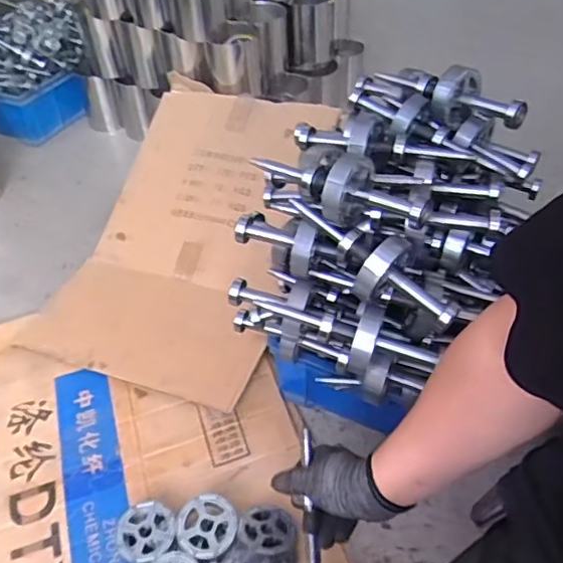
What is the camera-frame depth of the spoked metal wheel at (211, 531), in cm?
76.1
